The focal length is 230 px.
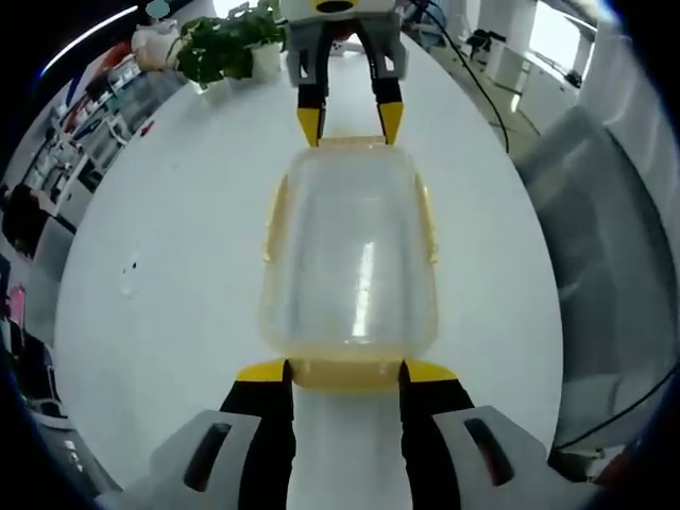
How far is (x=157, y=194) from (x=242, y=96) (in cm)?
33.2

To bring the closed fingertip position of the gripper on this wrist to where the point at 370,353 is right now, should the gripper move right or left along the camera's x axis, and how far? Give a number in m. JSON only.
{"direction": "right", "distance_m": 0.023}

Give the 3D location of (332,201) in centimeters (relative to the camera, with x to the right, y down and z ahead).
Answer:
(-1.5, -6.0, 24.2)

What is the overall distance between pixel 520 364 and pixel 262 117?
0.541 metres

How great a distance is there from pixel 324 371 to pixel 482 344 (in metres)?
0.158

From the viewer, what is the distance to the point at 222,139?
0.336 metres

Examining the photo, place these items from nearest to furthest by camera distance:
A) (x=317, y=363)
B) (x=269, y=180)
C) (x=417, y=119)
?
(x=317, y=363), (x=269, y=180), (x=417, y=119)

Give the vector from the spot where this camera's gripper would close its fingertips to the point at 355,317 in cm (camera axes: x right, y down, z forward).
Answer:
(1.1, 0.2, 6.7)

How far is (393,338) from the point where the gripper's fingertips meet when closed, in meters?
0.075

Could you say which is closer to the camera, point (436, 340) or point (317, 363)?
point (317, 363)

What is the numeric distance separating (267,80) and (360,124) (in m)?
0.381

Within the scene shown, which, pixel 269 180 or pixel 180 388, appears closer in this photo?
pixel 180 388

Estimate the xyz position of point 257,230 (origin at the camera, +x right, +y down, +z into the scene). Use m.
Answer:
(-0.100, -0.029, 0.241)

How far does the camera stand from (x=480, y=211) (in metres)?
0.235

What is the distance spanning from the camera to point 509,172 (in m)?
0.262

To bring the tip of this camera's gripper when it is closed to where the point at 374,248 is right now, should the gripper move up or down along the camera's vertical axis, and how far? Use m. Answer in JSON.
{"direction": "up", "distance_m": 0.058}

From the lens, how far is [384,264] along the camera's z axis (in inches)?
8.30

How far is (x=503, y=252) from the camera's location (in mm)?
211

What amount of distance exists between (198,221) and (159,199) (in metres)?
0.144

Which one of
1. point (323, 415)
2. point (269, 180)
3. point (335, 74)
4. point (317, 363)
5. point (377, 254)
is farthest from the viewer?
point (335, 74)

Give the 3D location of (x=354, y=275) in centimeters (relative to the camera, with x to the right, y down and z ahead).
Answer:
(0.8, 1.8, 20.8)

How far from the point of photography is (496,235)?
8.68 inches

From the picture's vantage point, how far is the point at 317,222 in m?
0.231

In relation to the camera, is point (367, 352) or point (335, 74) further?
point (335, 74)

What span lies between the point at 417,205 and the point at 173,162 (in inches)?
18.24

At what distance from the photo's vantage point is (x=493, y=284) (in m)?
0.198

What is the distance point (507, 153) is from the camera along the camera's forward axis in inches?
11.18
